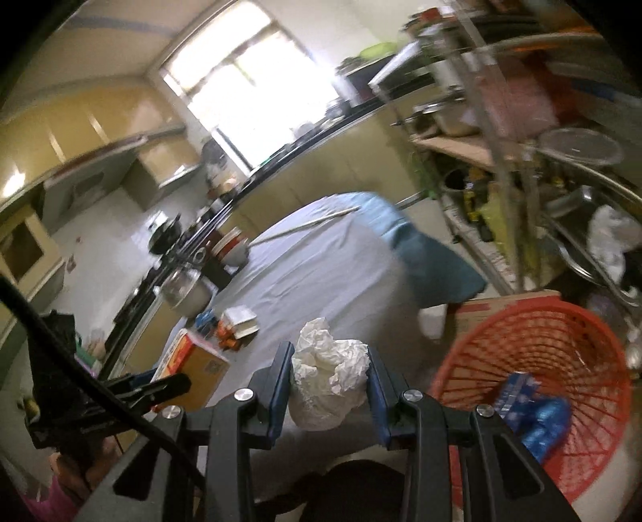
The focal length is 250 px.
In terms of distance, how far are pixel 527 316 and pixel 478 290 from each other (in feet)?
0.806

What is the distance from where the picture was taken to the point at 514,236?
0.432 m

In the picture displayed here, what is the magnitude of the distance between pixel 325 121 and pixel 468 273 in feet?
4.990

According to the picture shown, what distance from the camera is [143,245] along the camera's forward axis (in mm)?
1466

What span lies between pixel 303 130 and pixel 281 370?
180.2 cm

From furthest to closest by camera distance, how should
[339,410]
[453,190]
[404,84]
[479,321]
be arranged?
[404,84]
[453,190]
[479,321]
[339,410]

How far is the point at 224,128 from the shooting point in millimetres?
1885

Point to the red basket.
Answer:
(562,341)

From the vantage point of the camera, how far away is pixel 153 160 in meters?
1.396

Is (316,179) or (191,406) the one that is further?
(316,179)

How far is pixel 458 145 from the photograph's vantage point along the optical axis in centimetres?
54.1

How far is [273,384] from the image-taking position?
0.290 feet

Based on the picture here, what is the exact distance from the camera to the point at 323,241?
537 millimetres

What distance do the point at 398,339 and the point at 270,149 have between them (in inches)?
89.23

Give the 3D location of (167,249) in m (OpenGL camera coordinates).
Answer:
(-1.005, 0.213, -1.346)

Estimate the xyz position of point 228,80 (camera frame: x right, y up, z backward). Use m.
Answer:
(-0.878, 1.869, -1.572)

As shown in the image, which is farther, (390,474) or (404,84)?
(404,84)

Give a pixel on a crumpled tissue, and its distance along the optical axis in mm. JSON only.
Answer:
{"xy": [329, 381], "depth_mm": 103}

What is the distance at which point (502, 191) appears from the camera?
1.263 feet
